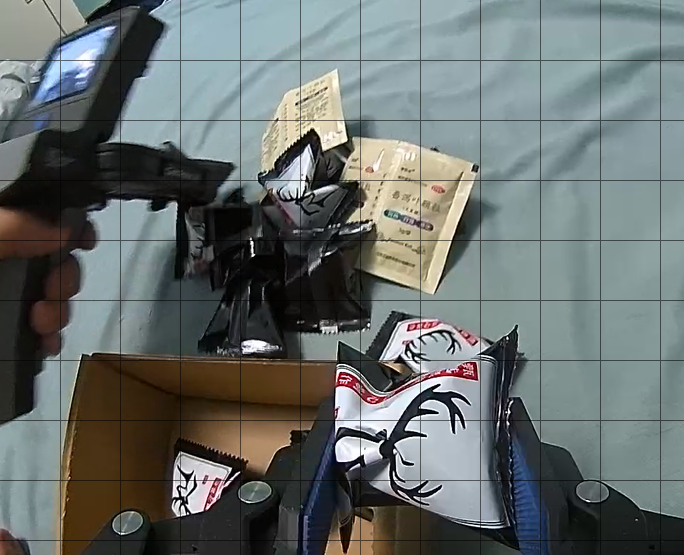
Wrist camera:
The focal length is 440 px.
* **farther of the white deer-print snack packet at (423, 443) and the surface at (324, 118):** the surface at (324, 118)
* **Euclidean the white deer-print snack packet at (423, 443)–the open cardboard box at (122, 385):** 195 mm
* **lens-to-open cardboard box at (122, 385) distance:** 223 mm
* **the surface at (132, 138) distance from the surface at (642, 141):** 516 mm
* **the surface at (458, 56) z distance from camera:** 348 mm
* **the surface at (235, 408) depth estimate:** 246 mm
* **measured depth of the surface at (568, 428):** 177 mm
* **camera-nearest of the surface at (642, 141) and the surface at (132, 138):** the surface at (642, 141)
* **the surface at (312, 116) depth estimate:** 299 mm
